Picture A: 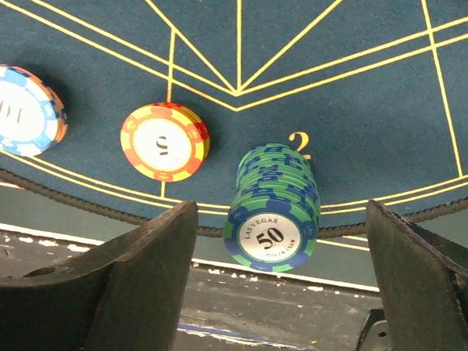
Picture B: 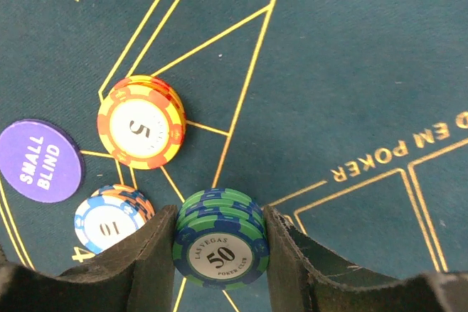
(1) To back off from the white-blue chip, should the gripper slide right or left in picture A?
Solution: Right.
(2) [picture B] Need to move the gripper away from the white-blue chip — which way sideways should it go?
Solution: Right.
